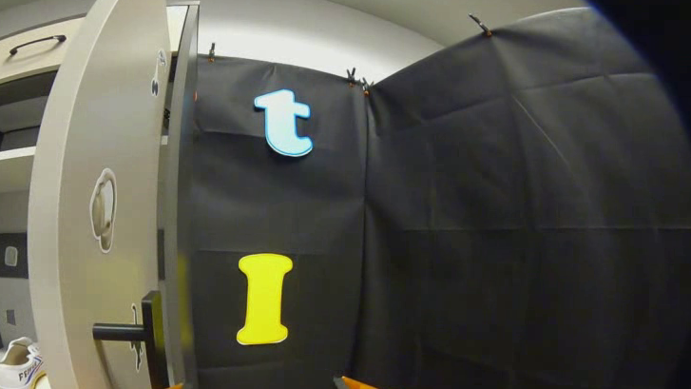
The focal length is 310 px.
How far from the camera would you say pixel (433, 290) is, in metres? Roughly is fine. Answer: 0.78 m.
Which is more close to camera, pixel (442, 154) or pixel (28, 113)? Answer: Pixel (28, 113).
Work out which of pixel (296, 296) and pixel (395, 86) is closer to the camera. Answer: Pixel (296, 296).
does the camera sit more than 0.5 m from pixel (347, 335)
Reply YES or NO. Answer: YES.
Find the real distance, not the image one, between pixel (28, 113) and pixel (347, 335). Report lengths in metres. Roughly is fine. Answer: 1.17 m.
